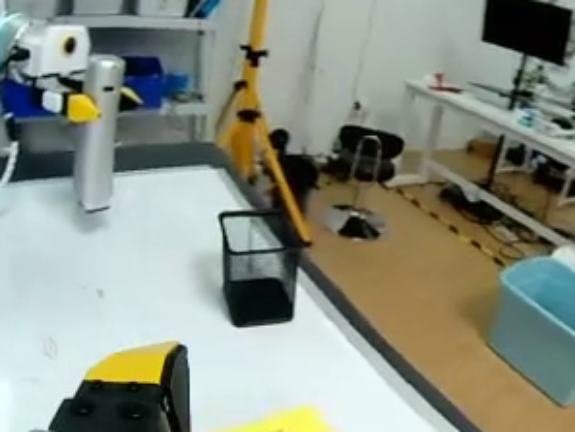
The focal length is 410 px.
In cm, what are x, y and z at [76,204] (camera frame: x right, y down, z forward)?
(-34.9, -0.9, 60.2)

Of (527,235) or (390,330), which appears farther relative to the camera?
(527,235)

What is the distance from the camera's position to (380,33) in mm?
2810

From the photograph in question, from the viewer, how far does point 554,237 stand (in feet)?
6.35

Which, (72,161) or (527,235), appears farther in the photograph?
(527,235)

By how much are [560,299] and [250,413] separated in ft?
5.05

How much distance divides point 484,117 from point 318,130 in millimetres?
1351

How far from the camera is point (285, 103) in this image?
9.161 feet

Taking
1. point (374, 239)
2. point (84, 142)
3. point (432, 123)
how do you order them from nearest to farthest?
1. point (84, 142)
2. point (374, 239)
3. point (432, 123)

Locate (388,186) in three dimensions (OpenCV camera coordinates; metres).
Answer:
(0.702, -0.203, 2.787)

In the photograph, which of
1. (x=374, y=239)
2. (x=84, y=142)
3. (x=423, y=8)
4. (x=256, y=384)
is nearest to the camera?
(x=256, y=384)

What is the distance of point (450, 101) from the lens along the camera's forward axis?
2161 mm

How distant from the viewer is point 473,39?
3182 millimetres

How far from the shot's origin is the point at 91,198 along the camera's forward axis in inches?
19.27

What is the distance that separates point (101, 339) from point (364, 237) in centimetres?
189.0

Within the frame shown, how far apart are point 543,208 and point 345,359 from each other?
119.98 inches

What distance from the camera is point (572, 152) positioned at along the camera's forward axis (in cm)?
146.0

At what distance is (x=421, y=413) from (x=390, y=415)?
30 mm

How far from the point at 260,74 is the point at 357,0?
34.67 inches

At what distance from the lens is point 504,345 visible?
134.2cm

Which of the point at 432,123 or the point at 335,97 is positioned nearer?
the point at 432,123

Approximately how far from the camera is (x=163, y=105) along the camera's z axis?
1.96 meters

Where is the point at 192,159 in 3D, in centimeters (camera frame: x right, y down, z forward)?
(-19.8, -10.8, 81.7)
